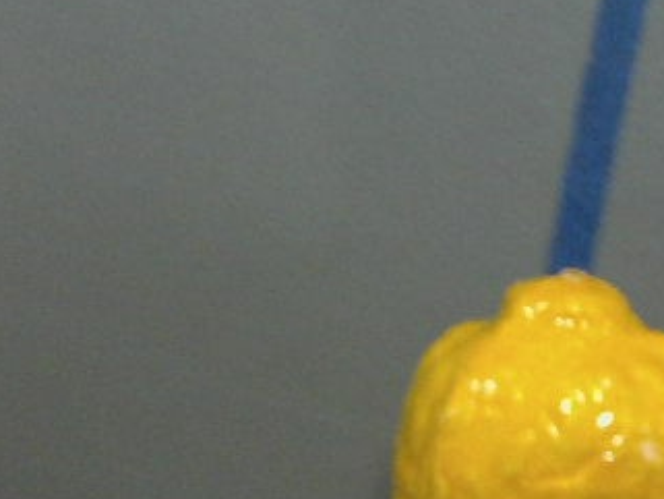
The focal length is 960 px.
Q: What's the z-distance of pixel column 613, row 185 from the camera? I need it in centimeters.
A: 19.3 centimeters.
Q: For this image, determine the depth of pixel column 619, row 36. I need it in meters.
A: 0.190 meters.
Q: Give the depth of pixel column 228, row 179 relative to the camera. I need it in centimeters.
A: 21.5 centimeters.
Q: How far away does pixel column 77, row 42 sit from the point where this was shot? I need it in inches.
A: 8.7 inches.
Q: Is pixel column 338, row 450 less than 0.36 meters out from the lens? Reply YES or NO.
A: YES.
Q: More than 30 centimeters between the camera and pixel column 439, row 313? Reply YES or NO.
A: NO.
